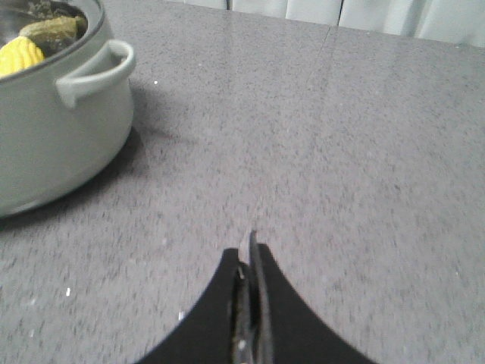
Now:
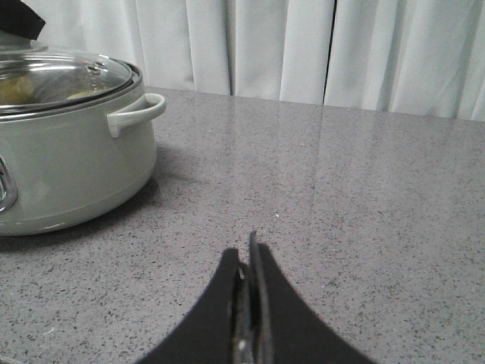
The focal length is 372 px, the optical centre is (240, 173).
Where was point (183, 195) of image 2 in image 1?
[166, 160]
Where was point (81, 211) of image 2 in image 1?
[42, 194]
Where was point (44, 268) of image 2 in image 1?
[5, 262]
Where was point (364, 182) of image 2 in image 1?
[380, 142]
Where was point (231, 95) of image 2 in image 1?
[227, 9]
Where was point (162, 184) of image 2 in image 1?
[143, 144]
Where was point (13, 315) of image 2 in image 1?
out of view
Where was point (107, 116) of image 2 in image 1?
[58, 80]
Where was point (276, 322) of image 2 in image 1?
on the gripper
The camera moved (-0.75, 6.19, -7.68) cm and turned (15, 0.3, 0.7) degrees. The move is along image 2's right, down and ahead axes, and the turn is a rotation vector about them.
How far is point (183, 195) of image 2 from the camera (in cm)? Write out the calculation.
Same point in image 1: (166, 160)
Lens distortion: small
Without the rotation = (166, 160) rotated by (-15, -0.3, -0.7) degrees = (162, 260)
Parallax in y = 260 - 195 = 65 px
Pixels from centre = 260 - 173 = 87 px
Depth = (focal length * move down - pixels from centre * move ahead) / parallax = (372 * 6.19 - 87 * (-7.68)) / 65 = (2302.68 - (-668.16)) / 65 = 2970.84 / 65 = 45.7 cm
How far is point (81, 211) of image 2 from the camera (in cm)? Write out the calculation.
Same point in image 1: (42, 194)
Lens distortion: small
Without the rotation = (42, 194) rotated by (-15, -0.3, -0.7) degrees = (30, 298)
Parallax in y = 298 - 211 = 87 px
Pixels from centre = 298 - 173 = 125 px
Depth = (focal length * move down - pixels from centre * move ahead) / parallax = (372 * 6.19 - 125 * (-7.68)) / 87 = (2302.68 - (-960)) / 87 = 3262.68 / 87 = 37.5 cm
